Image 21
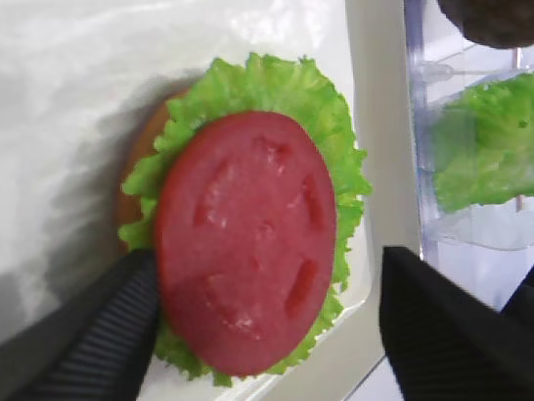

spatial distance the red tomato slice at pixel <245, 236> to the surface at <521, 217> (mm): 240
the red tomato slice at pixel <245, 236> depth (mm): 152
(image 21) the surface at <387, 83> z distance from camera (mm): 222
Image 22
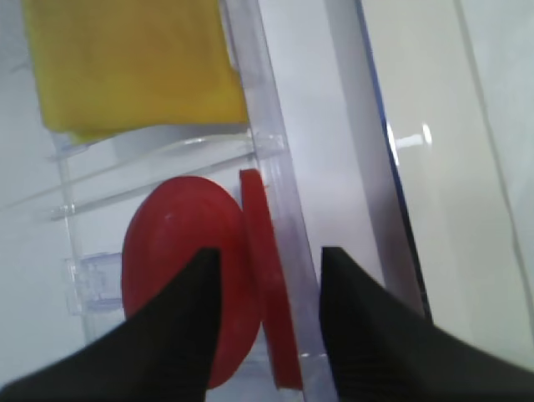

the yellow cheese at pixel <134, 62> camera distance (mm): 168
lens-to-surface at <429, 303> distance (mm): 170
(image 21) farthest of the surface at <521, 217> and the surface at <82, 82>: surface at <521, 217>
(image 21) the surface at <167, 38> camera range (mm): 153
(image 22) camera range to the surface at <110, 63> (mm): 161
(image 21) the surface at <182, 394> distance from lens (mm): 185
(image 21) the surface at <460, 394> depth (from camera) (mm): 79
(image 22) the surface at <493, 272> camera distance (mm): 159
